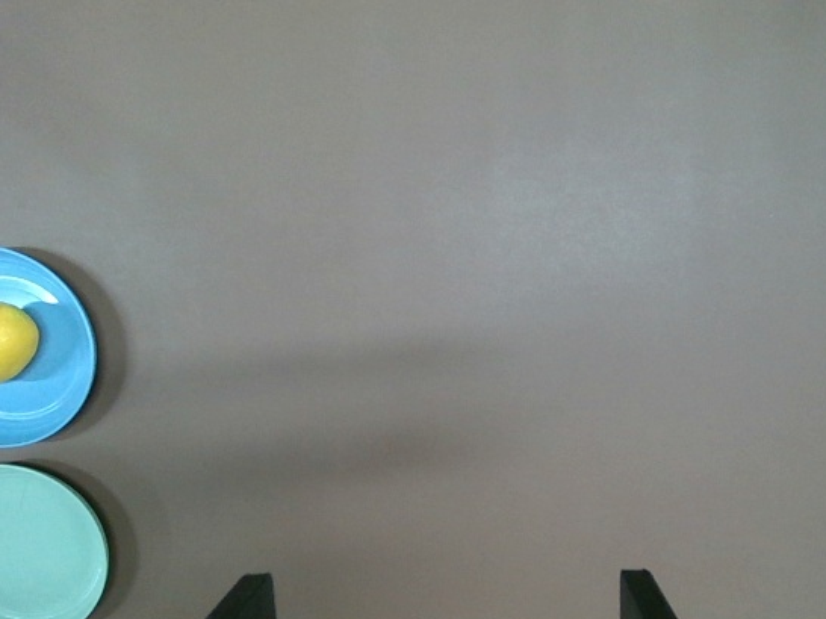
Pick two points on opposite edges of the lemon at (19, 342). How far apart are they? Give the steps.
Real size ≈ 6.0 cm
Edges: (19, 309), (19, 373)
Size in the image = 373 - 309 = 64 px
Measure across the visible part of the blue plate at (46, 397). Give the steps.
Real size ≈ 16.5 cm
Edges: (48, 270), (48, 436)
Size in the image = 436 - 270 = 166 px
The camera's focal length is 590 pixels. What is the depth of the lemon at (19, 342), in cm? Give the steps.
Distance = focal length * real size / size in the image = 590 * 6.0 / 64 = 55.3 cm
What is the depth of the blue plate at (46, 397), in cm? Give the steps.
Distance = focal length * real size / size in the image = 590 * 16.5 / 166 = 58.6 cm
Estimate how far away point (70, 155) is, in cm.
56.3
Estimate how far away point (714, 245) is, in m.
0.577
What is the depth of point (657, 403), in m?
0.599
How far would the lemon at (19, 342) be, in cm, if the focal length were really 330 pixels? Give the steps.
Distance = focal length * real size / size in the image = 330 * 6.0 / 64 = 30.9 cm
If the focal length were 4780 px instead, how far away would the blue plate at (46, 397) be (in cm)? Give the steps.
Distance = focal length * real size / size in the image = 4780 * 16.5 / 166 = 475.1 cm
